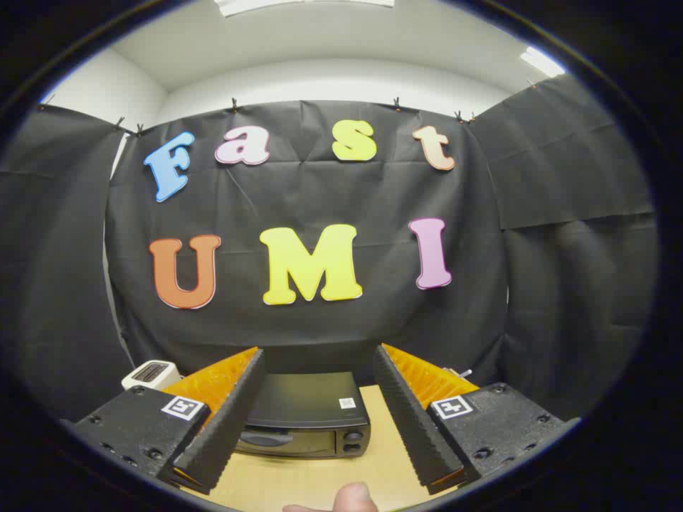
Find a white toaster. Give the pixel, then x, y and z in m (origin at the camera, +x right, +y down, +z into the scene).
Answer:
(150,373), at (-0.524, 0.373, 0.395)

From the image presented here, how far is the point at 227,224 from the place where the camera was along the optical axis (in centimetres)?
74.8

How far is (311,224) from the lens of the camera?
2.643 ft

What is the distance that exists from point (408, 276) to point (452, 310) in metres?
0.267

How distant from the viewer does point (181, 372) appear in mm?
613

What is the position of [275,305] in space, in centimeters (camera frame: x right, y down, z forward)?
(-21.5, 18.6, 72.8)

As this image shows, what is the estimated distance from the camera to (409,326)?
31.31 inches

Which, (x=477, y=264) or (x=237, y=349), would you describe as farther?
(x=477, y=264)

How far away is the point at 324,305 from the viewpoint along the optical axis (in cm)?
75.5

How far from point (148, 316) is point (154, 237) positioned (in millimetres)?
350

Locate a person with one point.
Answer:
(352, 496)

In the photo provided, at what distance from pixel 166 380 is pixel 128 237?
0.660 metres

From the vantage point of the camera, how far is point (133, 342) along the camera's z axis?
1.925 feet

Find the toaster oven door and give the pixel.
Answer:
(281, 441)

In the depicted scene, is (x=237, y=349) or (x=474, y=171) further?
(x=474, y=171)

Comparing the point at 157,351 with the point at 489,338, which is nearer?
the point at 157,351

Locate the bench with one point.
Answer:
(316,480)

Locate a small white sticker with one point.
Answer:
(347, 402)

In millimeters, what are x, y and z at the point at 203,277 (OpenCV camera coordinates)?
(-469, 82, 695)

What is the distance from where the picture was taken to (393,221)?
0.845 metres

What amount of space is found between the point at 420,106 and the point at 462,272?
993 millimetres

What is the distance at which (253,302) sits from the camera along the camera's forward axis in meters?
0.715
